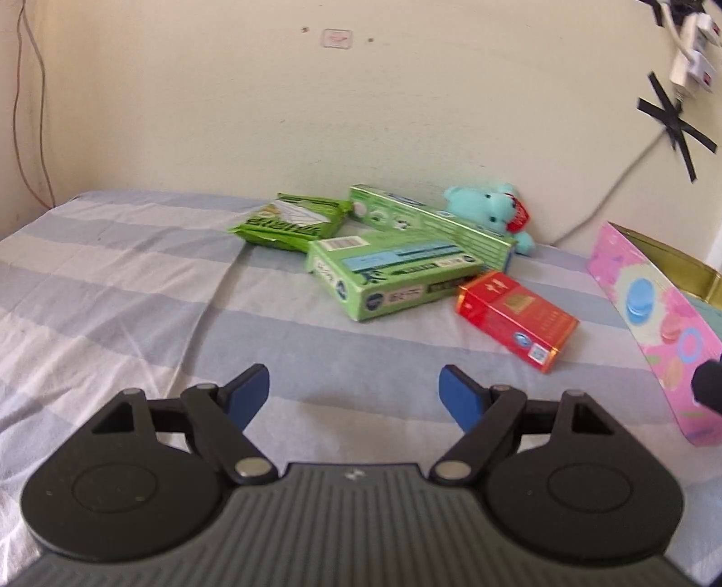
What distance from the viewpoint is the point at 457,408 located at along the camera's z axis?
12.0 cm

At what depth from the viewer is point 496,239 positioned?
293 mm

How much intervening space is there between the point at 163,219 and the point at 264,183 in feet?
0.457

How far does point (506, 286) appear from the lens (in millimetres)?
249

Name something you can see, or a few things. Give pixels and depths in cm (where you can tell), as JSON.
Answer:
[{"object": "green packet", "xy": [291, 222], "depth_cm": 30.5}, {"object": "teal teddy", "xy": [493, 210], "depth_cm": 34.4}, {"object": "long green box", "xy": [432, 226], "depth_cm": 33.2}, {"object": "pink tin", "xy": [656, 326]}, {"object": "wide green box", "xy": [393, 278], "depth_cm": 22.9}, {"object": "red box", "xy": [516, 319], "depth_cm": 21.5}]

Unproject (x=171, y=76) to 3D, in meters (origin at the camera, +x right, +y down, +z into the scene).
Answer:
(-0.246, -0.284, 0.324)

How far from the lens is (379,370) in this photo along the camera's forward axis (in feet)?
0.639

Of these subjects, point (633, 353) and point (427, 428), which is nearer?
point (427, 428)

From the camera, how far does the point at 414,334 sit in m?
0.226

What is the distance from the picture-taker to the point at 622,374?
20.8cm

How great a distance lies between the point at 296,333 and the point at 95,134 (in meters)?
0.483

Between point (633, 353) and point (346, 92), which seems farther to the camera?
point (346, 92)

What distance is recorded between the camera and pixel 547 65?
29.4cm

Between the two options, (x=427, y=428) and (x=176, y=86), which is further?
(x=176, y=86)

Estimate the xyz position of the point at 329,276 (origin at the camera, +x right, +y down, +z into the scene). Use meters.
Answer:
(-0.023, -0.012, 0.246)

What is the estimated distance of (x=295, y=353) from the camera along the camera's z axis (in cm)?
19.8

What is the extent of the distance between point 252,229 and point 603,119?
0.455 metres

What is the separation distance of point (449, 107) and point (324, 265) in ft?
0.833
